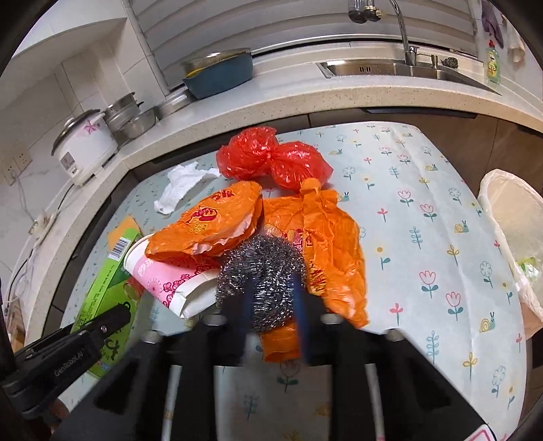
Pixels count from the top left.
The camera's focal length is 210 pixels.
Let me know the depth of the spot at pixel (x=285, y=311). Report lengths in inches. 4.6 in
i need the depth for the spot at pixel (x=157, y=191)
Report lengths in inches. 15.3 in
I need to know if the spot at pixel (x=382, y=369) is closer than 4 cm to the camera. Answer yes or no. No
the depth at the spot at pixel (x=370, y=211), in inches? 7.6 in
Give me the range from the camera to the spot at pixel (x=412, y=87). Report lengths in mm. 257 mm
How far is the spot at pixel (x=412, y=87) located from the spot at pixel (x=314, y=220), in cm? 35.4 cm
